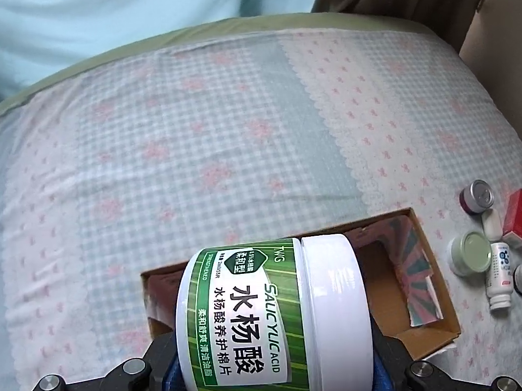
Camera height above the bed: 38.6 cm.
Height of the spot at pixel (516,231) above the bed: 3.3 cm.
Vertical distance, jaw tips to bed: 25.1 cm.
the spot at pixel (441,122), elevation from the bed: 0.0 cm.
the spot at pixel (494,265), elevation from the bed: 2.5 cm.
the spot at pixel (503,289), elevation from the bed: 3.5 cm.
